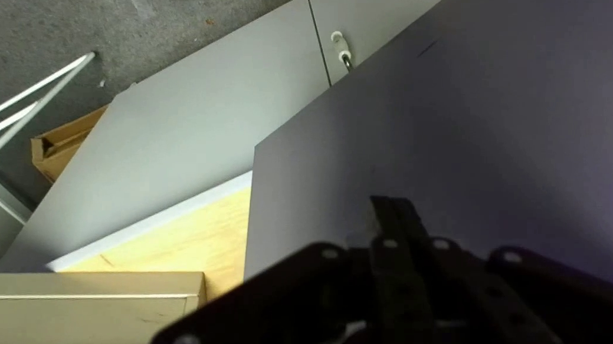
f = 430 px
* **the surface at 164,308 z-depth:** 20.1in
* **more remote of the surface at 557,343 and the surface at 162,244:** the surface at 162,244
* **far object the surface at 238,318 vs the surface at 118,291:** the surface at 118,291
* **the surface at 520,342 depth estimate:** 3.1in
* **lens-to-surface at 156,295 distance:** 20.6in
